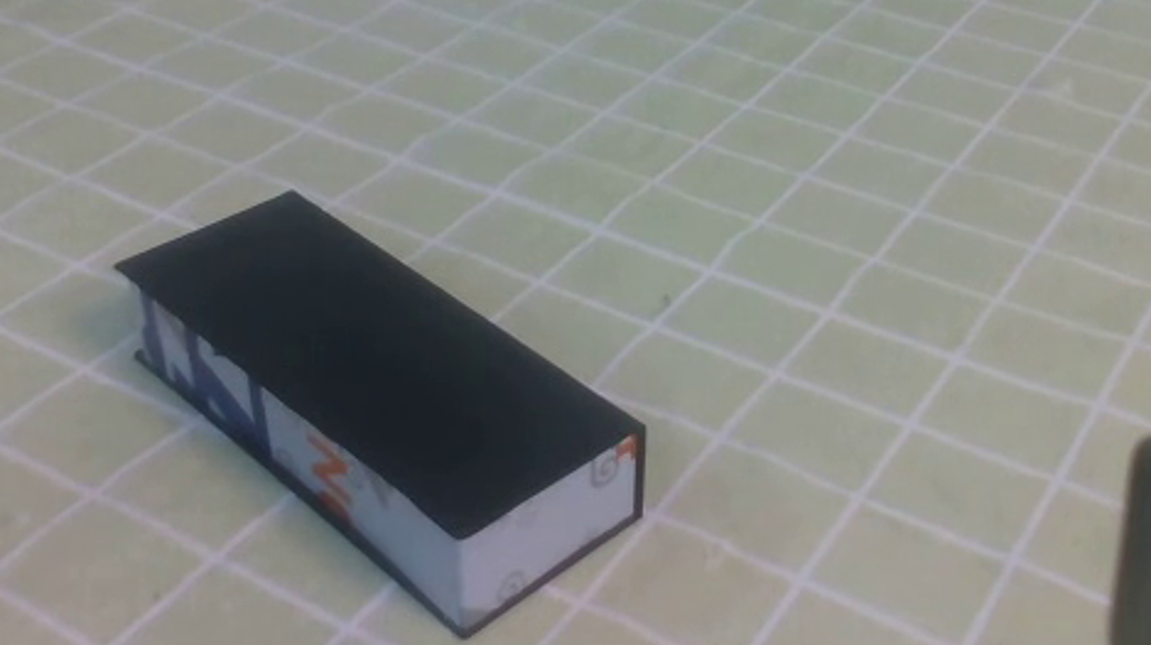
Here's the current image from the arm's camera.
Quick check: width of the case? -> 8 centimeters
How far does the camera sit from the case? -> 45 centimeters
